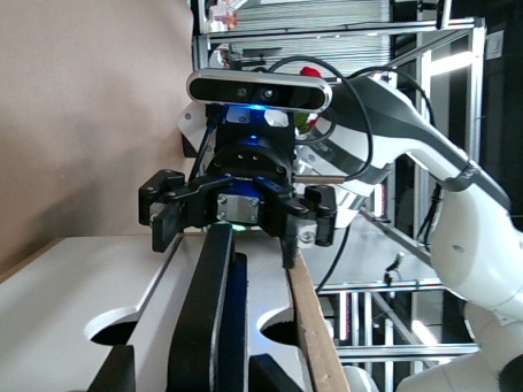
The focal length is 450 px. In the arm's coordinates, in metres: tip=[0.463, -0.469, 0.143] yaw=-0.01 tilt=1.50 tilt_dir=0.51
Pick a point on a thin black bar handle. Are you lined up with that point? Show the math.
Thin black bar handle: pixel (206, 299)
Where the gripper would land if lowered straight down: (194, 368)
Offset right in the image ~ -0.017 m (measured parallel to the ground, though from here the point appears right of the landing spot)
Offset up in the image ~ 0.022 m
Image right, in the arm's axes = (cos(yaw), sin(yaw)) = (cos(-0.01), sin(-0.01)) = (1.000, -0.010)
Image up, in the arm's axes = (-sin(yaw), cos(yaw)) = (0.010, 1.000)
Move = offset right * image right + offset up * image up = -0.017 * (1.000, -0.010) + 0.022 * (0.010, 1.000) = (-0.017, 0.022) m
Goal = tip + move = (0.463, -0.469) + (-0.017, 0.022) = (0.446, -0.447) m
Distance to move = sqrt((-0.017)**2 + 0.022**2) = 0.028 m
Lined up (within 0.02 m)? 0.028 >= 0.02, so no
